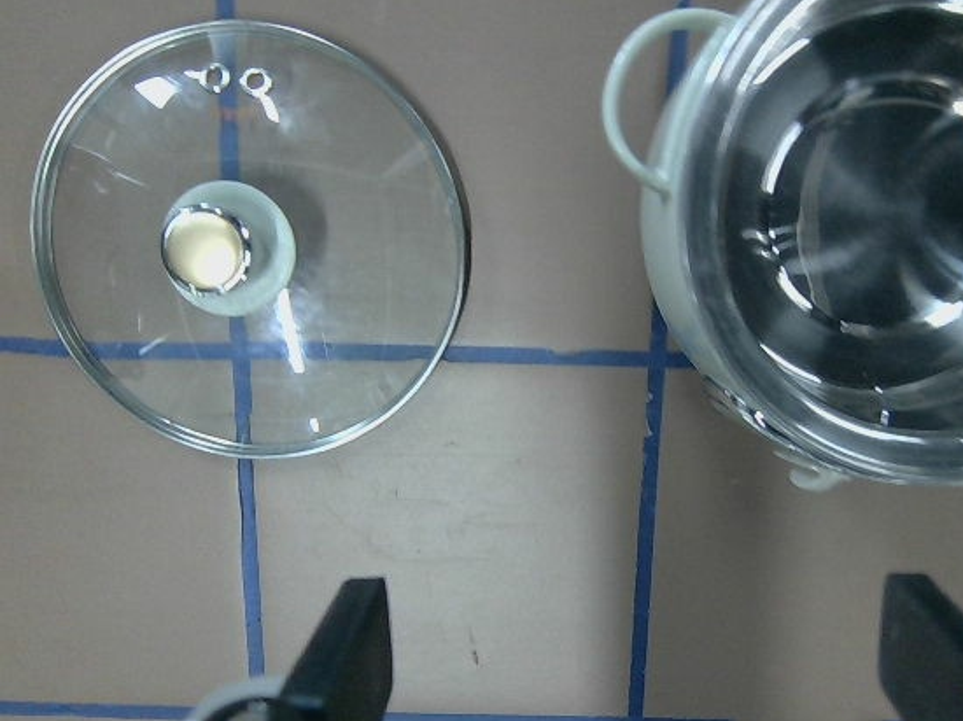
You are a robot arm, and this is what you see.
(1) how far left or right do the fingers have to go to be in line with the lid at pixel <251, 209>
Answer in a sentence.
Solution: The lateral shift required before the jaws line up with the lid at pixel <251, 209> is 17.9cm to the left.
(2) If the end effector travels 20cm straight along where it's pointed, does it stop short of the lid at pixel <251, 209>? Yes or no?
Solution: yes
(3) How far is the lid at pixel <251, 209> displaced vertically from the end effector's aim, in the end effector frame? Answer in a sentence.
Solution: To bring the jaws onto the lid at pixel <251, 209> vertically in the wrist view, the gripper should travel 8.0cm up.
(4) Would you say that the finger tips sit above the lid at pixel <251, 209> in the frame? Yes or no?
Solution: No.
